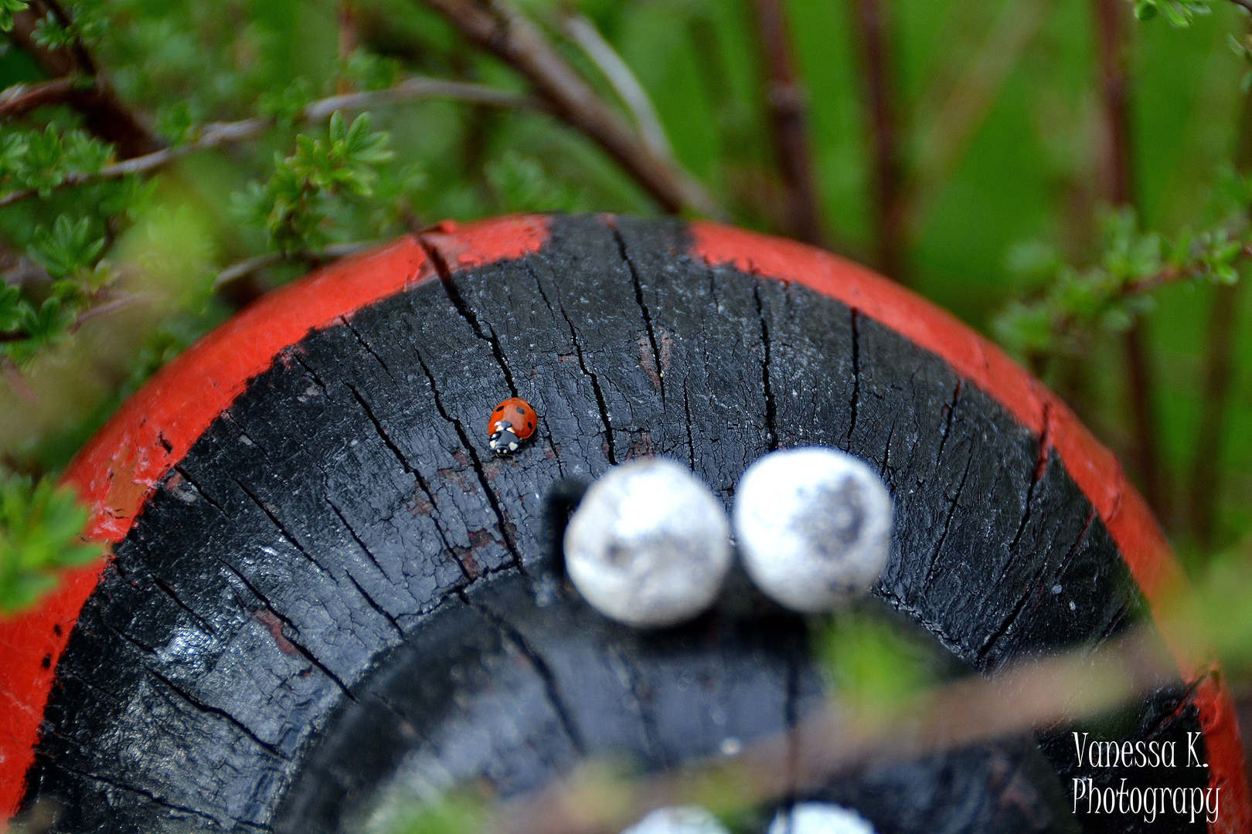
Query: I need to know which of the thin twig seen at column 1212, row 411 and the bare branch seen at column 620, row 82 is farther from the camera.
Result: the thin twig
Query: What is the true 3D distance from the bare branch seen at column 620, row 82 to the thin twig seen at column 1212, row 411? In m, please.
Result: 0.137 m
